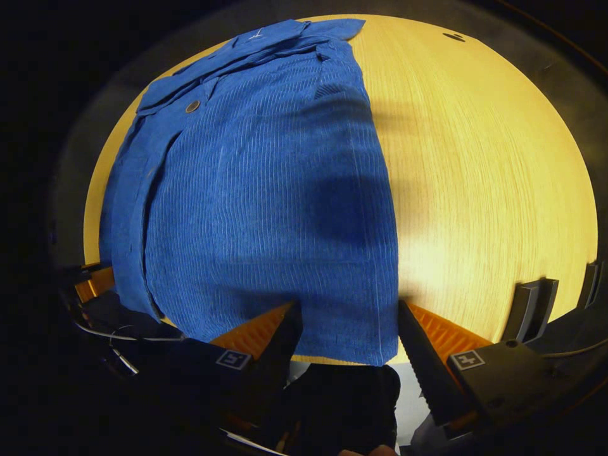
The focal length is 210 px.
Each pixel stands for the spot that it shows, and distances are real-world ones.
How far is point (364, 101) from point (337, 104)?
2.2 cm

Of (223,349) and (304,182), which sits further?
(304,182)

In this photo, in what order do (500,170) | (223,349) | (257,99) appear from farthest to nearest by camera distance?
(257,99) > (500,170) > (223,349)

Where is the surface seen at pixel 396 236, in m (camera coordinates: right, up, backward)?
(0.057, -0.006, -0.117)

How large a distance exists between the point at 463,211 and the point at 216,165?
0.193 meters

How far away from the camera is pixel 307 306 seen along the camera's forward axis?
5.00 inches

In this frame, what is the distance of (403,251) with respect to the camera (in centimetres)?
11.8

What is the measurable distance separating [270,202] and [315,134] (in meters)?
0.064

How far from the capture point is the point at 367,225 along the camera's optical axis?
0.388 ft

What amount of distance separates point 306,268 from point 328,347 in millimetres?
69

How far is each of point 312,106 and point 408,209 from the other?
0.386 feet

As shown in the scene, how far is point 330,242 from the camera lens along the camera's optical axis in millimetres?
125

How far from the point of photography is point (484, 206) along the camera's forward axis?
0.105 meters

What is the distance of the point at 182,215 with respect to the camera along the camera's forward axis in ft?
0.484

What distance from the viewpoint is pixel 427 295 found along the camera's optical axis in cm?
11.1

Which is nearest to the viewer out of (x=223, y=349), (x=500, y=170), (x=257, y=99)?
(x=223, y=349)

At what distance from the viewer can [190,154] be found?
148 millimetres

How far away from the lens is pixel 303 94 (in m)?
0.141

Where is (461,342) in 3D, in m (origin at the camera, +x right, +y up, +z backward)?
(0.078, -0.069, -0.066)

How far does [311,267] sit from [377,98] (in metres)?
0.165

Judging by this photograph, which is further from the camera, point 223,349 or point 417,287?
point 417,287

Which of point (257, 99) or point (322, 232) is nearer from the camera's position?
point (322, 232)

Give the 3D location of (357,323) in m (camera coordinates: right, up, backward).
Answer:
(0.032, -0.072, -0.117)
